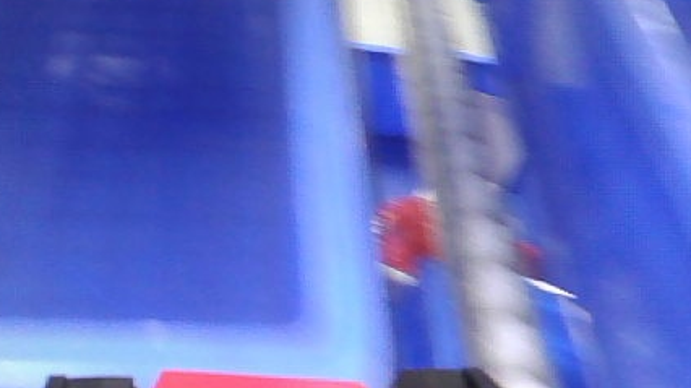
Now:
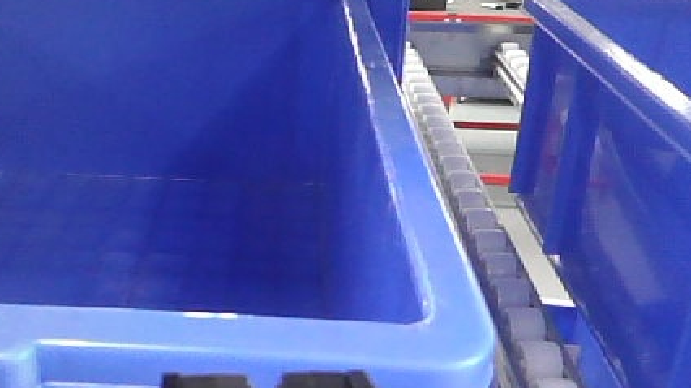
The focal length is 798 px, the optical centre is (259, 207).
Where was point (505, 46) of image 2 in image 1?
out of view
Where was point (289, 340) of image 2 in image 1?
[183, 350]
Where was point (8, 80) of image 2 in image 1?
out of view
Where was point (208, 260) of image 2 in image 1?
[152, 93]
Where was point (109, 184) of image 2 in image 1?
out of view
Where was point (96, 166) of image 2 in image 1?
out of view
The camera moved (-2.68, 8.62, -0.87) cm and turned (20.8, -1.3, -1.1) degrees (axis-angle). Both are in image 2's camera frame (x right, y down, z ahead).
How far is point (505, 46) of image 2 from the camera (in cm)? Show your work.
In image 1: out of view, so can't triangulate
Depth ≈ 117.4 cm
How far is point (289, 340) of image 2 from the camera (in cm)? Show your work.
In image 1: (183, 350)
Lens distortion: small
With the camera's turn undone = (183, 350) rotated by (-20.8, 1.3, 1.1) degrees = (185, 683)
Parallax in y = 683 − 340 = 343 px
Pixels from centre = 683 − 207 = 476 px
Depth = (focal length × move down − pixels from centre × move ahead) / parallax = (798 × 8.62 − 476 × (-0.87)) / 343 = (6878.76 − (-414.12)) / 343 = 7292.88 / 343 = 21.3 cm
